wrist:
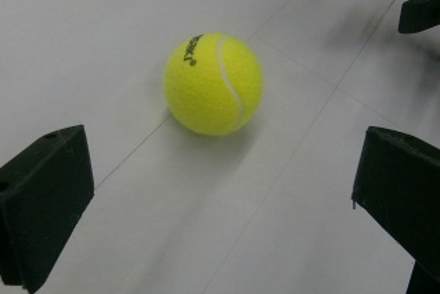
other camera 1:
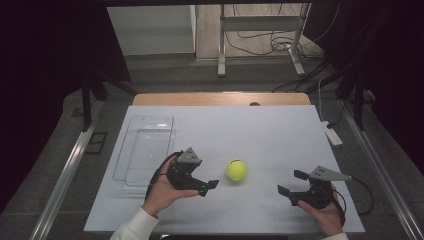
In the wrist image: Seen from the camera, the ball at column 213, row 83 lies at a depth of 6.9 inches.
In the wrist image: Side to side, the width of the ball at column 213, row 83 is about 2.5 inches.
